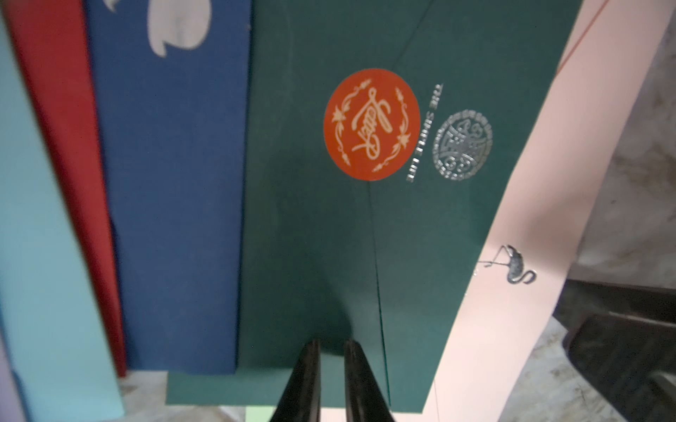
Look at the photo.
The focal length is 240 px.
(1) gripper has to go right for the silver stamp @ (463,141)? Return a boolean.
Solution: True
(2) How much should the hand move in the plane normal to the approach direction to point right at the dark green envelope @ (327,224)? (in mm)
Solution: Left: 2 mm / up: 49 mm
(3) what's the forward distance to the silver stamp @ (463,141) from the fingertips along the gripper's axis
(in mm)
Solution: 21 mm
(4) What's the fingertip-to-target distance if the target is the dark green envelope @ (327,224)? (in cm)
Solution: 5.0 cm
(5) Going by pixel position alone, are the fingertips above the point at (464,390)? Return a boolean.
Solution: True
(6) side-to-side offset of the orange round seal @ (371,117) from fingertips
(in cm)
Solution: Right: 1.2 cm
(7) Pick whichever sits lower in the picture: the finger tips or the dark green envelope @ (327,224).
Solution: The finger tips
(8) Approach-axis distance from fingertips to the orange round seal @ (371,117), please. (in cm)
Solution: 1.8 cm
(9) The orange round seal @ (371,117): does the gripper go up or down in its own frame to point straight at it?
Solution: Up
